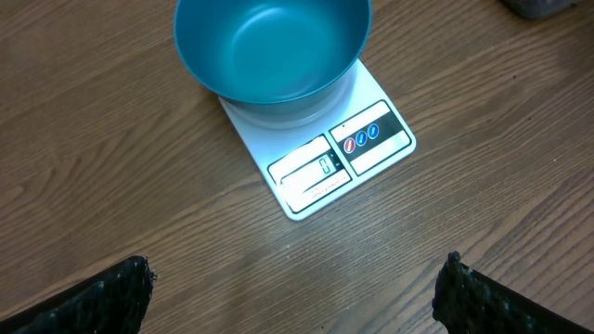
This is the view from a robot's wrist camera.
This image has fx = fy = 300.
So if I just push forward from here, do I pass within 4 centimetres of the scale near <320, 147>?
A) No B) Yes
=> A)
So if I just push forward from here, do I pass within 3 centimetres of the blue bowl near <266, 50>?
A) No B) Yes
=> A)
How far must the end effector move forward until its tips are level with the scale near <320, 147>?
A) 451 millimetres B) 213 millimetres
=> B)
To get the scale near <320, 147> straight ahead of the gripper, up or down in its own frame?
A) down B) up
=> A)
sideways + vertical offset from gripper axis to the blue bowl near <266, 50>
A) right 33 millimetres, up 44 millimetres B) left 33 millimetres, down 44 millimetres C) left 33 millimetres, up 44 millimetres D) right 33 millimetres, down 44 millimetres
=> C)
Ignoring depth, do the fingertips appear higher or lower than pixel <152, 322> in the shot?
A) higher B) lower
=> A)
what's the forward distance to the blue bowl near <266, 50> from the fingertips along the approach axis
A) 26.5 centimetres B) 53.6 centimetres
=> A)
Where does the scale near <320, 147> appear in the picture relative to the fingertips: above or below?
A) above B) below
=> A)
